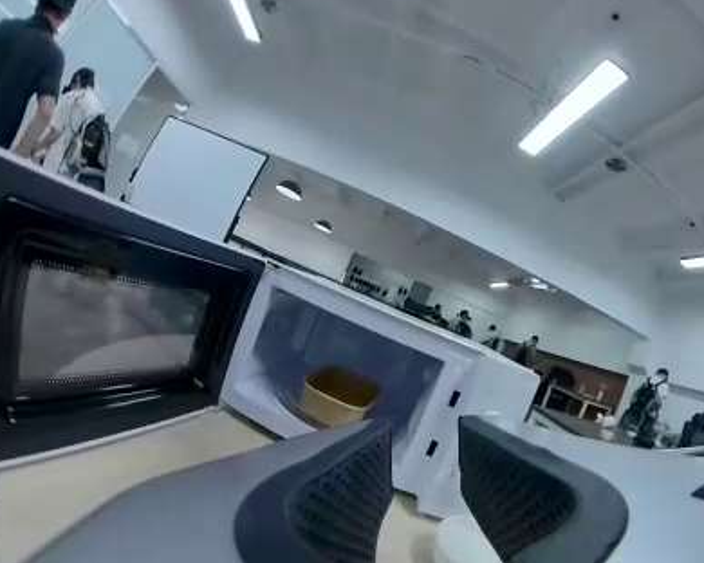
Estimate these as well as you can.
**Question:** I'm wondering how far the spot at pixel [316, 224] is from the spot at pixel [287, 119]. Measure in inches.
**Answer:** 60.9 inches

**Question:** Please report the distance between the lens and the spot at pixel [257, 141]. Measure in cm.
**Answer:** 347.3 centimetres

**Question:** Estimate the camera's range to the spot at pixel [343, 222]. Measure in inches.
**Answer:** 163.8 inches

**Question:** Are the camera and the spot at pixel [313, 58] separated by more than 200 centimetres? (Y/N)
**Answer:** Y

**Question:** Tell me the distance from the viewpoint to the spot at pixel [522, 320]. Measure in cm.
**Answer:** 364.0 centimetres

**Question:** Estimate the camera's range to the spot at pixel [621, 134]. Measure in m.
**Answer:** 1.552 metres

